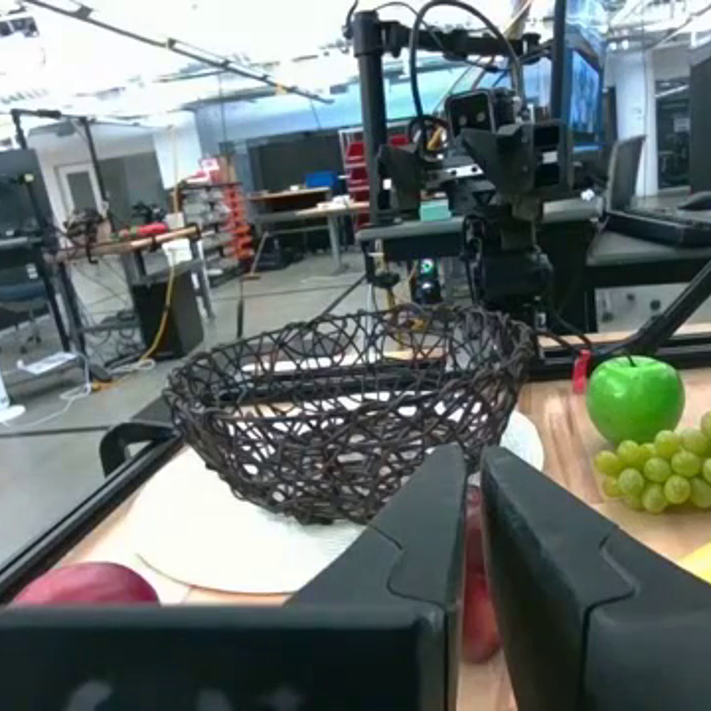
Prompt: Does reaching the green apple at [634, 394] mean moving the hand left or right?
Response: right

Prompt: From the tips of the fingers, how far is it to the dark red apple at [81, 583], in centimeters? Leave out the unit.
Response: 27.9

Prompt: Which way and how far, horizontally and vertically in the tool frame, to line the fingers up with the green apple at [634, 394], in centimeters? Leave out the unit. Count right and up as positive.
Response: [13.7, -11.2]

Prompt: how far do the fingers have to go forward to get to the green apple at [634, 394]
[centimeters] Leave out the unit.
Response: 30.0

